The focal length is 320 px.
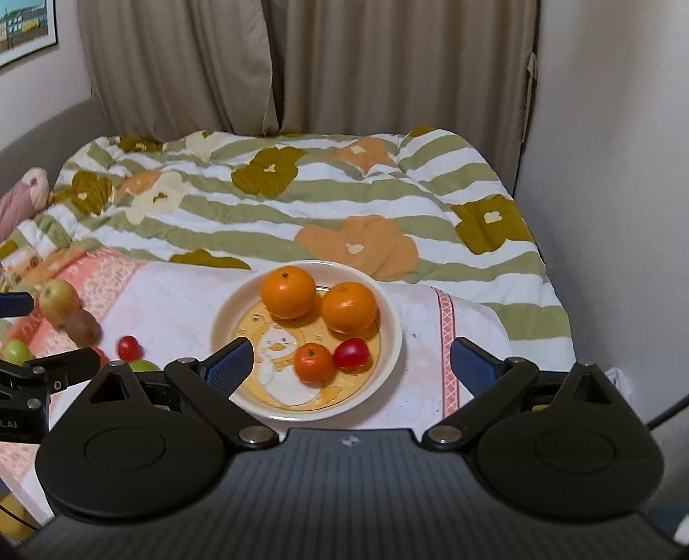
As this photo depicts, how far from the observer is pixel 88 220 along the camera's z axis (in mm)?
864

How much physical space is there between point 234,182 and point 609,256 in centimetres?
113.2

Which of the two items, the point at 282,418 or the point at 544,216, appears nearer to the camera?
the point at 282,418

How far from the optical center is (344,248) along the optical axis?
0.725m

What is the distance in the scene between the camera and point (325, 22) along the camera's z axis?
3.220 ft

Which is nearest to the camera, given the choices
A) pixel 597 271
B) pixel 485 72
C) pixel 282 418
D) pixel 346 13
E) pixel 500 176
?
pixel 282 418

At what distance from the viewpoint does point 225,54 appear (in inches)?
39.82

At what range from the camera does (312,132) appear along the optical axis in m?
1.312

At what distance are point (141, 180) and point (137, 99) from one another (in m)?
0.647

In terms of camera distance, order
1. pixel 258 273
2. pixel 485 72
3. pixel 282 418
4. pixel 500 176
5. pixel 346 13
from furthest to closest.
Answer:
1. pixel 500 176
2. pixel 485 72
3. pixel 346 13
4. pixel 258 273
5. pixel 282 418

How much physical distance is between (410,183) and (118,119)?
1.625 meters

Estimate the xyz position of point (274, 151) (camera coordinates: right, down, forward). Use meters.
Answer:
(-0.257, -0.393, 1.045)

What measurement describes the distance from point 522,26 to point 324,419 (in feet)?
4.517

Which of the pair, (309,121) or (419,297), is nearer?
(419,297)

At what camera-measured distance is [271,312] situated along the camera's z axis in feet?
1.119

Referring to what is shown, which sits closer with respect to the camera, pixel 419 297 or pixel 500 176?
pixel 419 297

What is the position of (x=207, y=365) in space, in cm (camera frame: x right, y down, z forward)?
(-4.6, 3.3, 9.5)

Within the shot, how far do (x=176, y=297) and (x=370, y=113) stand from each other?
3.760ft

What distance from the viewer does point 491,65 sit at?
100.5cm

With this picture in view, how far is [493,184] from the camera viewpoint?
2.878 feet

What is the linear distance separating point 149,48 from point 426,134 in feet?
4.464

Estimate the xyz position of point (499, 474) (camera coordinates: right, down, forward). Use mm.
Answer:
(26, 36, 42)

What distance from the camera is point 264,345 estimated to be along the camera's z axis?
330 millimetres
